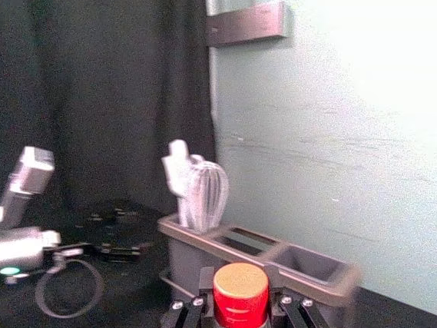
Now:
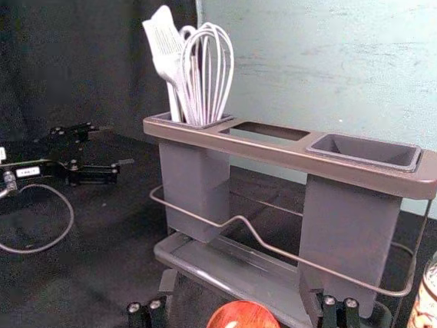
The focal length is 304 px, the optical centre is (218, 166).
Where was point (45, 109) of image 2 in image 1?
[80, 182]
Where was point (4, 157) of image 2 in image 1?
[59, 241]
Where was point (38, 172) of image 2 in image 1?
[79, 253]
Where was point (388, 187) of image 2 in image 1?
[316, 295]
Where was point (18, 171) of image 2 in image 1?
[65, 252]
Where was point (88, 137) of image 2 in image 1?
[116, 221]
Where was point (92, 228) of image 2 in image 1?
[114, 297]
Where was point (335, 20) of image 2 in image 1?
[326, 117]
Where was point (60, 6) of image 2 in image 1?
[101, 102]
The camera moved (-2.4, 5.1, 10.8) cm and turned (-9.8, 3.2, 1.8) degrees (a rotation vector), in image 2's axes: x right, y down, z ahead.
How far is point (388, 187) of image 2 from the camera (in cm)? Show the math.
In image 1: (316, 295)
Lens distortion: small
With the camera's turn undone = (316, 295) rotated by (9.8, -3.2, -1.8) degrees = (296, 233)
Parallax in x = 296 - 388 = -92 px
Pixels from centre = 296 - 218 = 78 px
Depth = (focal length · move right - pixels from centre · move ahead) / parallax = (304 · (-2.4) - 78 · 10.8) / (-92) = (-729.6 - 842.4) / (-92) = -1572 / (-92) = 17.1 cm
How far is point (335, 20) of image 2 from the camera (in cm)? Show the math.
In image 1: (326, 117)
Lens distortion: small
With the camera's turn undone = (326, 117) rotated by (9.8, -3.2, -1.8) degrees = (309, 60)
Parallax in y = 60 - 20 = 40 px
Pixels from centre = 60 - 166 = -106 px
Depth = (focal length · move down - pixels from centre · move ahead) / parallax = (304 · 5.1 - (-106) · 10.8) / 40 = (1550.4 - (-1144.8)) / 40 = 2695.2 / 40 = 67.4 cm
